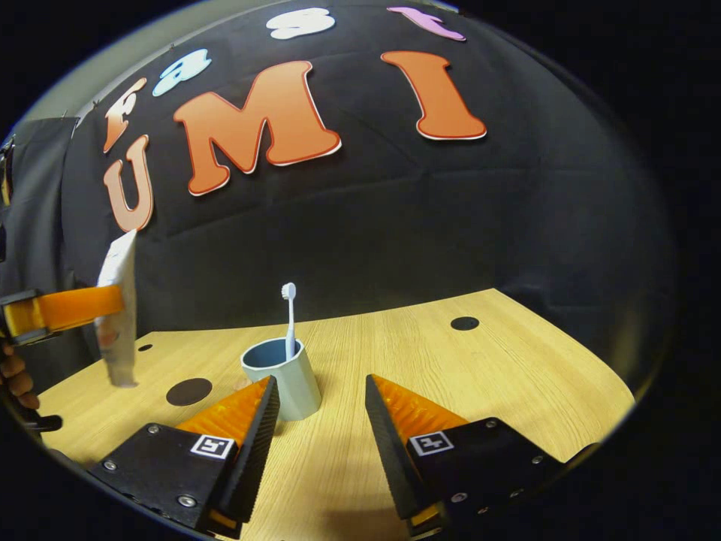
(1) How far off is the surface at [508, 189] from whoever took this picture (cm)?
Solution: About 41.8 centimetres.
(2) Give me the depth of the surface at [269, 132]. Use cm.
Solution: About 38.3 centimetres.
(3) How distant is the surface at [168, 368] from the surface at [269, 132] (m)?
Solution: About 0.607 metres.
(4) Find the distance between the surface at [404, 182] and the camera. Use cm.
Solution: About 43.0 centimetres.
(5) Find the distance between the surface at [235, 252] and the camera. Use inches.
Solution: About 19.2 inches.
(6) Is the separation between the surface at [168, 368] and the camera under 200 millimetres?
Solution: No.
